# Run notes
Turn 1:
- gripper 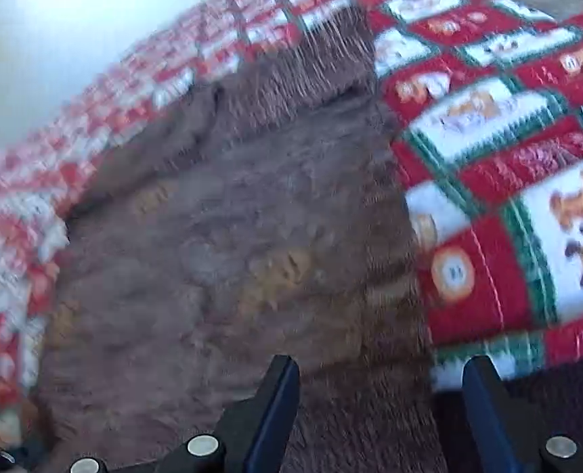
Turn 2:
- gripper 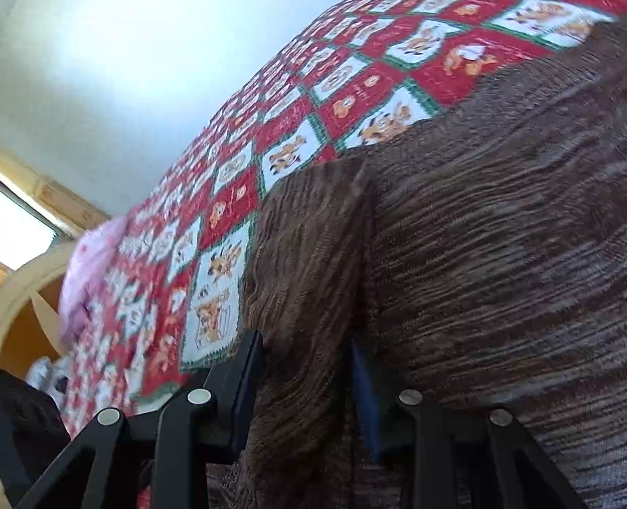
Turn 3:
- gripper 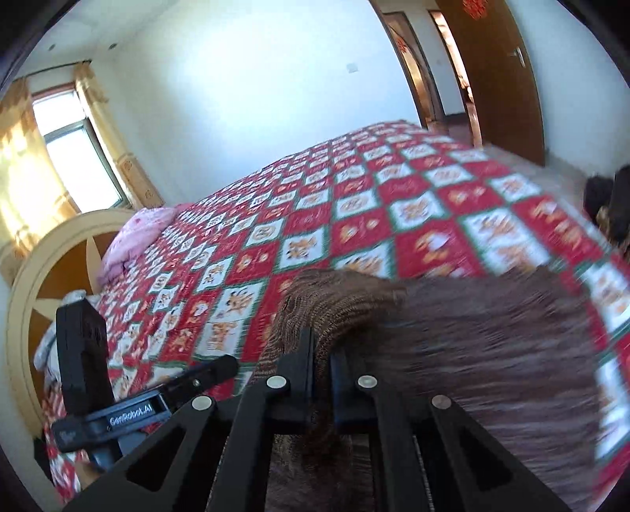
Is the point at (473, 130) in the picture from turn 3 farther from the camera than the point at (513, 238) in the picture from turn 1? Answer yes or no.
yes
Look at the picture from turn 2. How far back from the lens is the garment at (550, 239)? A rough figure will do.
0.08 metres
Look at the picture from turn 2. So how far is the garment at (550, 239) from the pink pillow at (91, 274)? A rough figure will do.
1.45 metres
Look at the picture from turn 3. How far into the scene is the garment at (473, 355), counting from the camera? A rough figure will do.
0.15 metres
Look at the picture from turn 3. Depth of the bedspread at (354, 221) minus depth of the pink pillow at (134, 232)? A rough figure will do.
-0.75 metres
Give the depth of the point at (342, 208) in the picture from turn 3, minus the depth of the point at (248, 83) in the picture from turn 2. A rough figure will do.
-0.62 metres
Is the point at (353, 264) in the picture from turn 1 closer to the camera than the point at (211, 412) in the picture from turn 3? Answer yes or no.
no
